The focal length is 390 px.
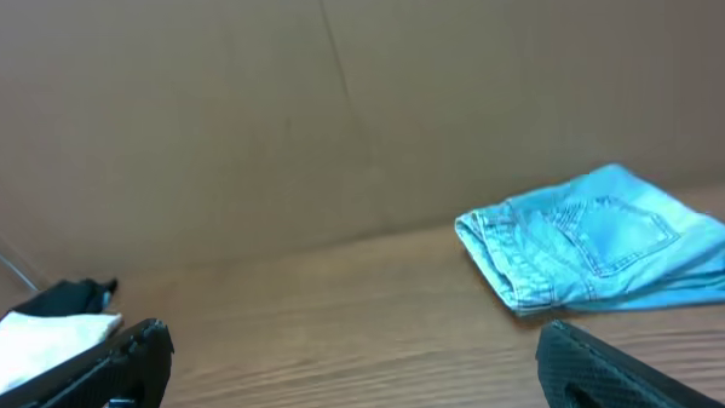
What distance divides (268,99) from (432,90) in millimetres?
241

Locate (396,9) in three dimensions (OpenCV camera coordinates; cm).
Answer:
(4.4, -25.1, 50.1)

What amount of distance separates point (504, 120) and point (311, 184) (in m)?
0.316

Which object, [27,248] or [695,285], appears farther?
[27,248]

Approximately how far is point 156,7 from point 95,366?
588mm

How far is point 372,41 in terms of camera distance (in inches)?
20.68

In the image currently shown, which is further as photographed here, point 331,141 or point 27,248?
point 27,248

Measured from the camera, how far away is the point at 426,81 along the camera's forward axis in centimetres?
55.1

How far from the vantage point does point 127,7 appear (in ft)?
1.715

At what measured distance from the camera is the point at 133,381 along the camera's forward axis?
80 millimetres

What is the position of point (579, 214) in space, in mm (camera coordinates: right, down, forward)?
(295, 15, 538)

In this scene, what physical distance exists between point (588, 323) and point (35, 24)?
2.694 ft

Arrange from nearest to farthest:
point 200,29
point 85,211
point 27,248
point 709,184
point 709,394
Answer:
point 709,394
point 200,29
point 709,184
point 85,211
point 27,248

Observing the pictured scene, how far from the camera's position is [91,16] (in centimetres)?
53.2

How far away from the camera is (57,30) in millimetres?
546

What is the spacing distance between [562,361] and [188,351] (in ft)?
1.989

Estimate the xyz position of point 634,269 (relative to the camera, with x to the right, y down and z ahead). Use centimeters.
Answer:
(30.4, 7.3, 44.2)

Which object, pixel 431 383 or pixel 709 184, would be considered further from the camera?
pixel 709 184

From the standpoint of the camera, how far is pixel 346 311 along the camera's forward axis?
559 mm

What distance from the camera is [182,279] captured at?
0.769 meters

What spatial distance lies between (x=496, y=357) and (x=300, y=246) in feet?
1.344

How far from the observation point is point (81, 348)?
62.5cm

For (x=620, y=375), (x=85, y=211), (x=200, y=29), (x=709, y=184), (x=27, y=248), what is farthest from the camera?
(x=27, y=248)
